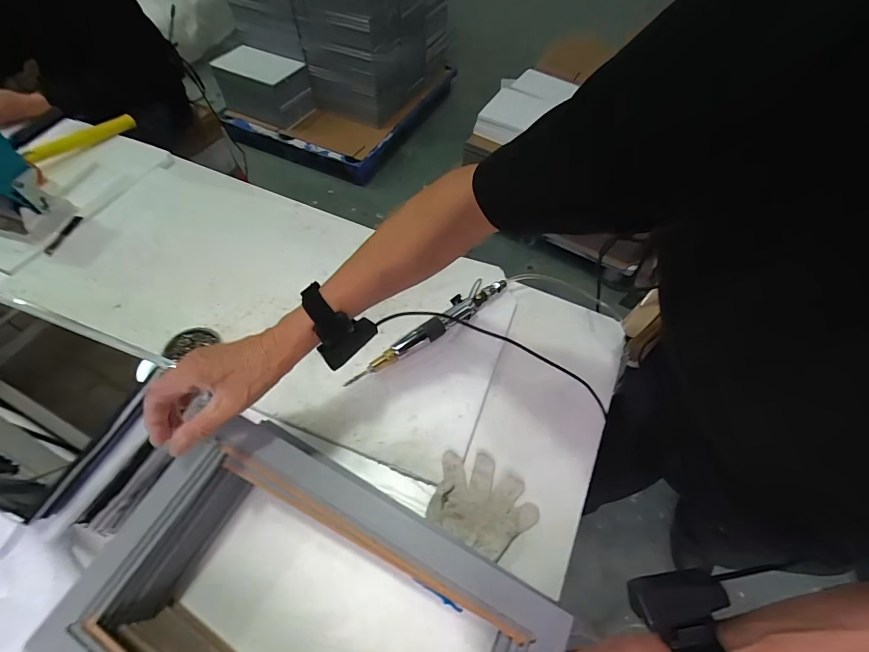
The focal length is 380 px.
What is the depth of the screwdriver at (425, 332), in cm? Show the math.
Edges: (343, 386), (480, 280)
Physical span across the line of sight ≈ 27.9 cm
Apparent span = √((480 - 343)² + (386 - 280)²) = 173 px
Distance = focal length · physical span / apparent span = 380 · 27.9 / 173 = 61.3 cm
